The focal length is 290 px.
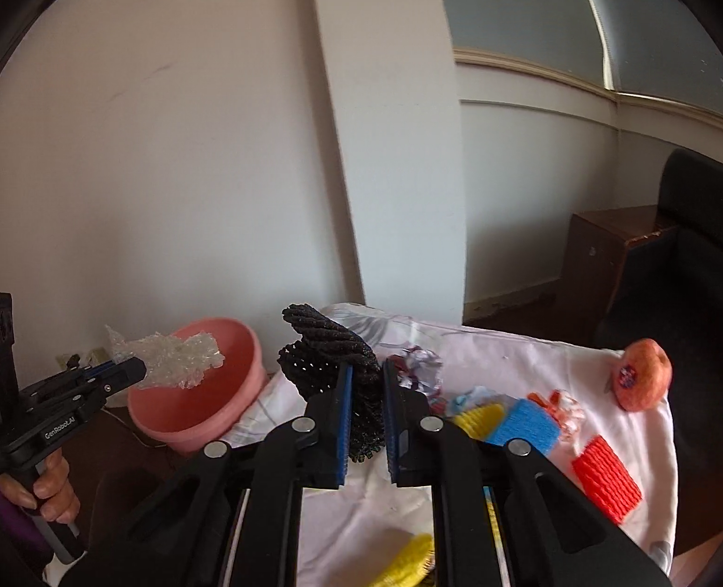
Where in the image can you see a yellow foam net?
[481, 417]

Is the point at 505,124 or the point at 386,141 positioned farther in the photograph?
the point at 505,124

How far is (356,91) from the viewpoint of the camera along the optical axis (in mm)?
458

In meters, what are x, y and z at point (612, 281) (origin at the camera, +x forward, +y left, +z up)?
(0.461, -0.562, 0.027)

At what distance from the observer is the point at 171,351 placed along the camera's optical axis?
0.194 m

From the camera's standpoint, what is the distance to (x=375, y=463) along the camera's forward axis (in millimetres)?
238

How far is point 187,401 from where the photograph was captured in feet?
1.348

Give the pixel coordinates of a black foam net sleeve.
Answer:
[332,357]

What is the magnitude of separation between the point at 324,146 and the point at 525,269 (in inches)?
36.46

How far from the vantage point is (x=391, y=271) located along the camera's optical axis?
0.682 meters

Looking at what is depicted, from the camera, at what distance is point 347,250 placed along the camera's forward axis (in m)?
0.753

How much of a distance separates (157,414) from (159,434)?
0.127 meters

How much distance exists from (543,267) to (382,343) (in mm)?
1053

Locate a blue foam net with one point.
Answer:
[523, 422]

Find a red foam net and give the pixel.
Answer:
[607, 478]

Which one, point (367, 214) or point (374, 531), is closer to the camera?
point (374, 531)

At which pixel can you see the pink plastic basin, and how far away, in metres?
(201, 408), 0.434 metres

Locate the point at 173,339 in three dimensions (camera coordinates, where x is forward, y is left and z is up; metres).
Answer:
(0.203, 0.159, -0.039)

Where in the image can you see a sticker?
[627, 376]

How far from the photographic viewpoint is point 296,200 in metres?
0.660

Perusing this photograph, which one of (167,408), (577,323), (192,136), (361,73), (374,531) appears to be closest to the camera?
(374,531)

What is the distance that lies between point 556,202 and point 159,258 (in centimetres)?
139.5

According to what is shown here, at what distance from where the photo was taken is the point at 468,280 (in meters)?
1.032
